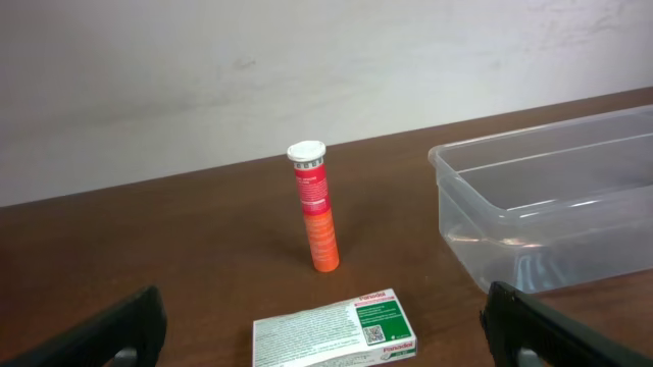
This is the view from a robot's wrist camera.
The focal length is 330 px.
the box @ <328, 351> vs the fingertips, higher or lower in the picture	Lower.
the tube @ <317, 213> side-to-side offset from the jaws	Left 0.9 centimetres.
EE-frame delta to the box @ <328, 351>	Right 0.1 centimetres / down 14.2 centimetres / forward 9.1 centimetres.
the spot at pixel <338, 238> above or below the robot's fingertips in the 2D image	Above.
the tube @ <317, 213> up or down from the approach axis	Down.
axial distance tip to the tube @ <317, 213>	19.7 centimetres.
